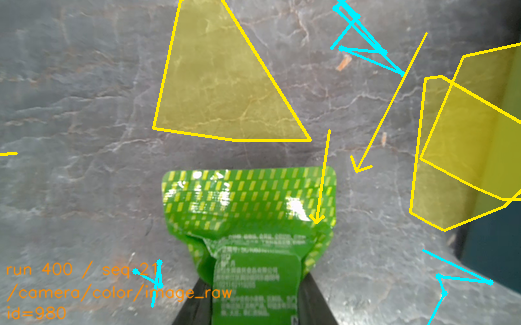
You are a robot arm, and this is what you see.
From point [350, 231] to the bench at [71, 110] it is 145 mm.
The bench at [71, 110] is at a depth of 101 mm.
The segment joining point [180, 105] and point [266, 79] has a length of 44 mm.
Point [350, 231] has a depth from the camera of 105 mm.
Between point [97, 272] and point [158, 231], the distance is 34 mm.
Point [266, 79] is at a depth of 107 mm.
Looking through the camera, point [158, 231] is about 101 mm away.
